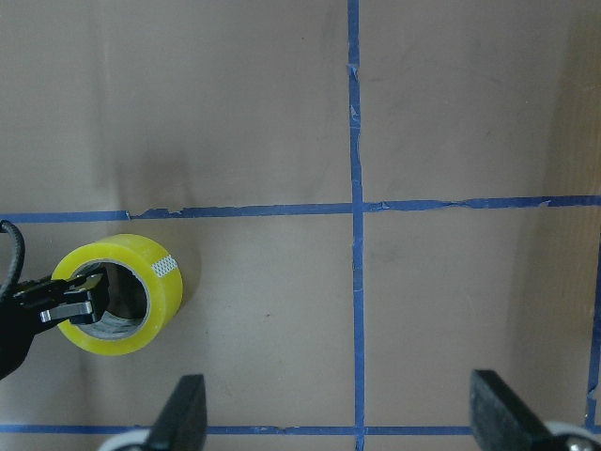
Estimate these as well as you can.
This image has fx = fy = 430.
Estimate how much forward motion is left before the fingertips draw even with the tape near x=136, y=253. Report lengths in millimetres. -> 241 millimetres
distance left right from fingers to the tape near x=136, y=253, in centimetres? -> left 16.5 centimetres
